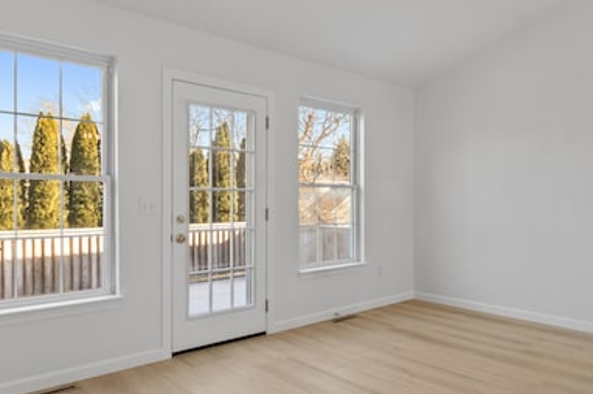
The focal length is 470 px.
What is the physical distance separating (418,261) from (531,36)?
289cm

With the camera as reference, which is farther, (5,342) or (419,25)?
(419,25)

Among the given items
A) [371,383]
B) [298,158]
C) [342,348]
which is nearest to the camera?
[371,383]

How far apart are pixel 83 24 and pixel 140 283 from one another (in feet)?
6.22

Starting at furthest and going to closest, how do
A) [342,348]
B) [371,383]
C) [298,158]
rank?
1. [298,158]
2. [342,348]
3. [371,383]

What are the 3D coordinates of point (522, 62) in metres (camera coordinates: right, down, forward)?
(2.33, -1.39, 4.58)

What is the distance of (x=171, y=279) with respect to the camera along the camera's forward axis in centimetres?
395

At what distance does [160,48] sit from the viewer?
3922mm

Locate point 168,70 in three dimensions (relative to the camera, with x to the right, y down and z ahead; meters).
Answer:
(-0.97, -0.99, 3.95)

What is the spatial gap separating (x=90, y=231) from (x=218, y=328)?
1.27 meters

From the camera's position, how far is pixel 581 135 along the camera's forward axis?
13.5 ft

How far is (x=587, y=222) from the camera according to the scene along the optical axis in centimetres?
405

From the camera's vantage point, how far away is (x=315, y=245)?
199 inches

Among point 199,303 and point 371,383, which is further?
point 199,303

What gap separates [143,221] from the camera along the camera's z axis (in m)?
3.83

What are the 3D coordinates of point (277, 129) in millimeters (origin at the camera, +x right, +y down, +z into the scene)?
(-157, -639, 4586)

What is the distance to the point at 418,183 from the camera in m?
5.74

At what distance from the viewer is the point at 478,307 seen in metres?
4.98

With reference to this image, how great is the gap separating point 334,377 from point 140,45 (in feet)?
9.36

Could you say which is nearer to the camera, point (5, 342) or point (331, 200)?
point (5, 342)

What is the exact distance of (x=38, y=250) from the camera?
11.7 feet

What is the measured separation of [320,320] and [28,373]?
2.47 meters

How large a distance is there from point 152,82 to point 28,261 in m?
1.53
